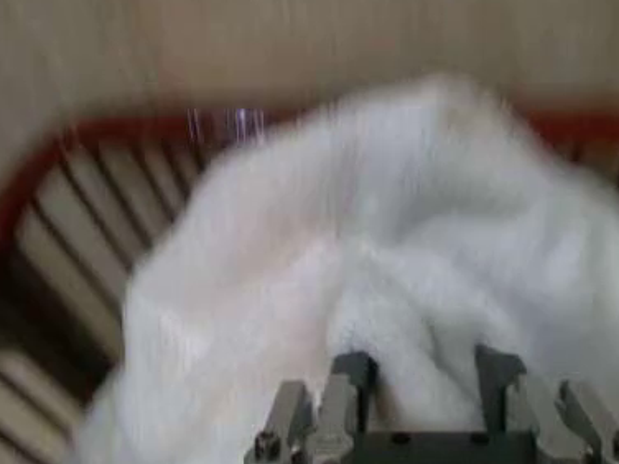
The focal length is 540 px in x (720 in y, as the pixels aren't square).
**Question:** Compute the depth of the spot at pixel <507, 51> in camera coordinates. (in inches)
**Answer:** approximately 8.9 in

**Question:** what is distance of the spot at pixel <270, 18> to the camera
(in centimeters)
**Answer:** approximately 24.0 cm

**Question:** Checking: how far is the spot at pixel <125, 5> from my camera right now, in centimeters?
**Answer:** approximately 25.0 cm

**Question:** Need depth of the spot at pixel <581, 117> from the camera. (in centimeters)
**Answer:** approximately 22.0 cm

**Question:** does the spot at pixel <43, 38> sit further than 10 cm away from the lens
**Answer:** yes

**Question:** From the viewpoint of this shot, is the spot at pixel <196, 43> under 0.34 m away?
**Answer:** yes

